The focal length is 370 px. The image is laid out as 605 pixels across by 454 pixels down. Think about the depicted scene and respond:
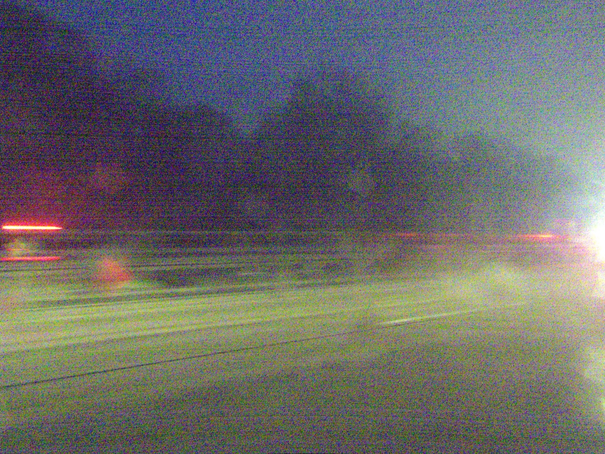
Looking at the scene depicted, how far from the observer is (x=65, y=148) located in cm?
3719

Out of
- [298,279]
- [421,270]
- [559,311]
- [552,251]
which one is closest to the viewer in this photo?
[559,311]

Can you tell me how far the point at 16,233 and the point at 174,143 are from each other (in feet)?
193

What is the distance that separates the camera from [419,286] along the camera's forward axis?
30.0ft

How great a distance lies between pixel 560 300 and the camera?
7658mm

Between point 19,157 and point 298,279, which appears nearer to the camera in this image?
point 298,279

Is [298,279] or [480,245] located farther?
[480,245]

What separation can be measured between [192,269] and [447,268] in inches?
348

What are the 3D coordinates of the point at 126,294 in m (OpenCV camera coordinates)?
(-3.85, 1.41, 8.25)

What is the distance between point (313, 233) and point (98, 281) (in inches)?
289

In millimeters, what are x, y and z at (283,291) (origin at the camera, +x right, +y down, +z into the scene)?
(-424, 1403, 8433)

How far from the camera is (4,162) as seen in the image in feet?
118

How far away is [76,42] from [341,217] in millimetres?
42747

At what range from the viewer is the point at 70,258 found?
27.2ft

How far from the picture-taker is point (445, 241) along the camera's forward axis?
14631 millimetres

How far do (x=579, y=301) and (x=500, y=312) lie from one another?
2.46 meters

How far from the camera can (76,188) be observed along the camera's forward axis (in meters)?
44.0

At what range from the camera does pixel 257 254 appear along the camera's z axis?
1046cm

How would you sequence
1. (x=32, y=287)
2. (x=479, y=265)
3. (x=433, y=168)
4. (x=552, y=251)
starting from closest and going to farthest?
(x=32, y=287) < (x=479, y=265) < (x=552, y=251) < (x=433, y=168)

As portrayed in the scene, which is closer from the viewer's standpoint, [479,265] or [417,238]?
[479,265]

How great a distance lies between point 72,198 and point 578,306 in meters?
49.5

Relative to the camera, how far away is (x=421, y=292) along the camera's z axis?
8.57m

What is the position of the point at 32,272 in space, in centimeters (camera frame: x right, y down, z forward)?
(-582, 94, 818)
